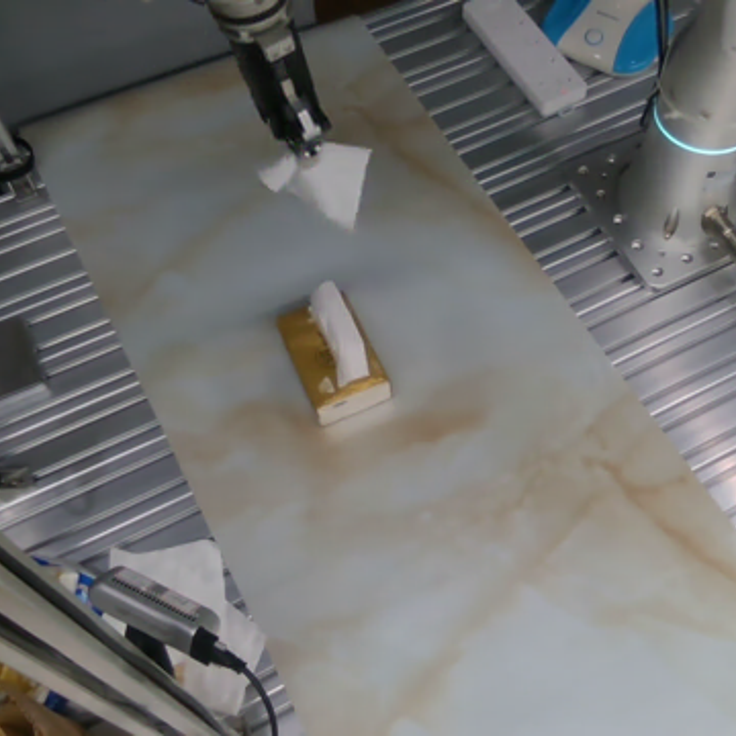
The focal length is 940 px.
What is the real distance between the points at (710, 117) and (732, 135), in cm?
4.7
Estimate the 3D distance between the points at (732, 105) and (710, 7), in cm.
12.5
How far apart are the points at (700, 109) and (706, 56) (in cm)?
6.9
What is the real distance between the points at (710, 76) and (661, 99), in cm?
8.7
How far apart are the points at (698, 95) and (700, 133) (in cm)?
5.5
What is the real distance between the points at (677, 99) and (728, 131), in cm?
7.1
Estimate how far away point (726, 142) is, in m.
1.07
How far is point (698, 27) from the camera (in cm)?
96.6
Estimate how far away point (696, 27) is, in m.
0.97
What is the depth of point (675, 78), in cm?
102.7
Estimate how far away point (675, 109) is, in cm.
105.3
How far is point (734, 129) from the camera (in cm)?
105.7
